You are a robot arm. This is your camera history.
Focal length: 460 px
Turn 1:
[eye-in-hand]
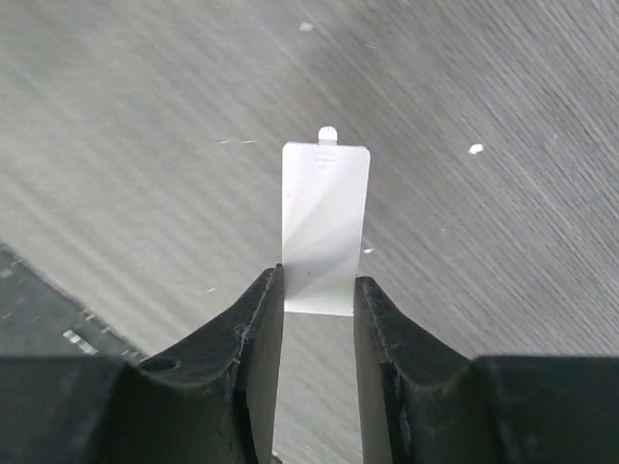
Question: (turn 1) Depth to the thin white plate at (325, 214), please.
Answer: roughly 13.2 centimeters

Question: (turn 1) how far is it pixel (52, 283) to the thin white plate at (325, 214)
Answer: roughly 16.8 centimeters

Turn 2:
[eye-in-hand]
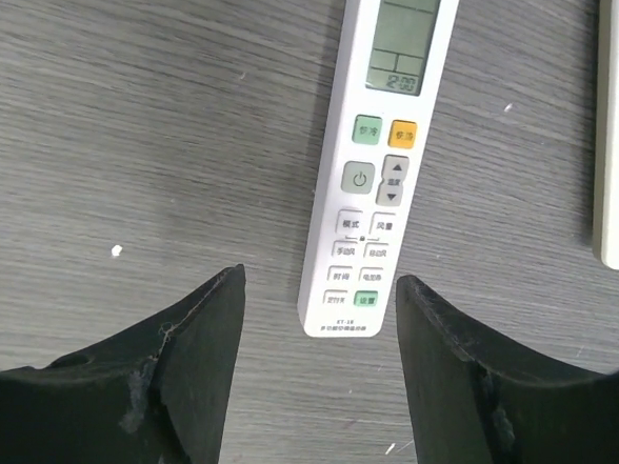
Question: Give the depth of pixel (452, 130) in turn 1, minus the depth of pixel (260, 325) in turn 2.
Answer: -3.3 centimeters

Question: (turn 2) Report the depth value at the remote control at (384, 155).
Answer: roughly 17.0 centimeters

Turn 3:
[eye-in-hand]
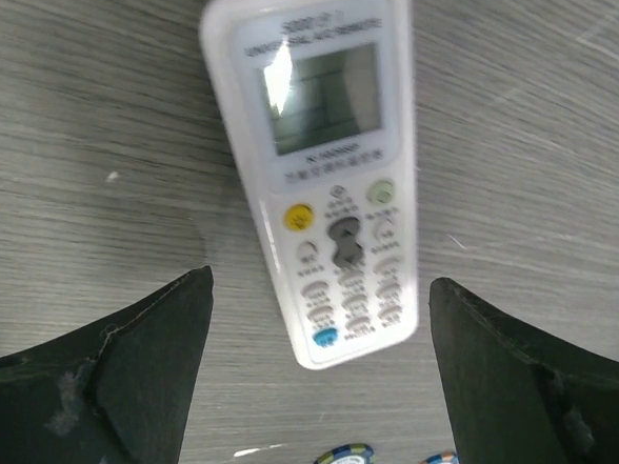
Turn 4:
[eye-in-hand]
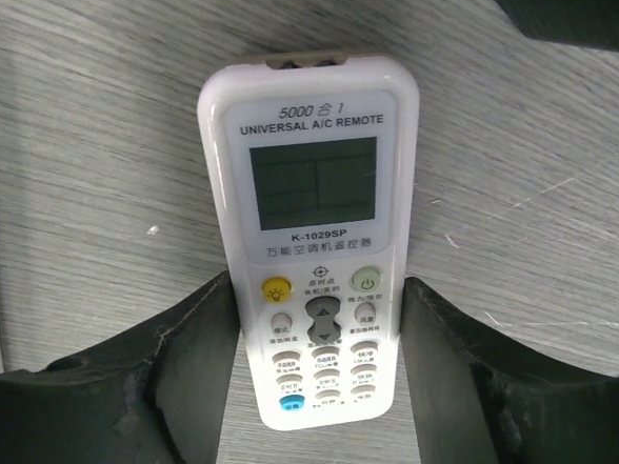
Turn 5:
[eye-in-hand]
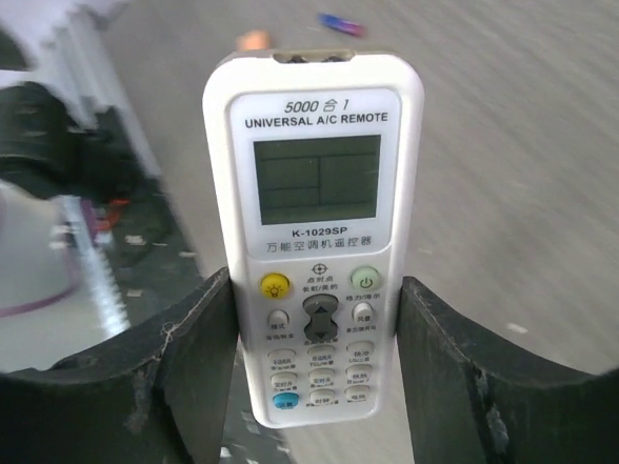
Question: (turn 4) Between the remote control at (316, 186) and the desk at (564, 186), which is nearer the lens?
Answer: the remote control

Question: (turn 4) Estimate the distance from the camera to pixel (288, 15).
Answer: roughly 11.0 centimeters

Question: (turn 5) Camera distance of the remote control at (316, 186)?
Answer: roughly 10.7 centimeters

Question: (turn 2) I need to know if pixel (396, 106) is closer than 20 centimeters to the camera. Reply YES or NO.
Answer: YES

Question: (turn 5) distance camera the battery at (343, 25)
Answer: roughly 40.2 centimeters

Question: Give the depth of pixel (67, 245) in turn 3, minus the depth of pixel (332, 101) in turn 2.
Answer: -2.9 centimeters

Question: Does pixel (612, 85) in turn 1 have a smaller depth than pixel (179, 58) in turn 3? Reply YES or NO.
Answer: NO

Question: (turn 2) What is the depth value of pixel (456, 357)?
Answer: roughly 7.9 centimeters

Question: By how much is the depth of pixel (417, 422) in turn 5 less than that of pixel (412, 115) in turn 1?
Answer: 6.4 centimeters

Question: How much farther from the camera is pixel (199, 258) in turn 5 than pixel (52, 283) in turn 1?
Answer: 20.5 centimeters

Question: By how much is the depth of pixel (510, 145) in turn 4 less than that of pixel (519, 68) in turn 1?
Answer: 2.9 centimeters

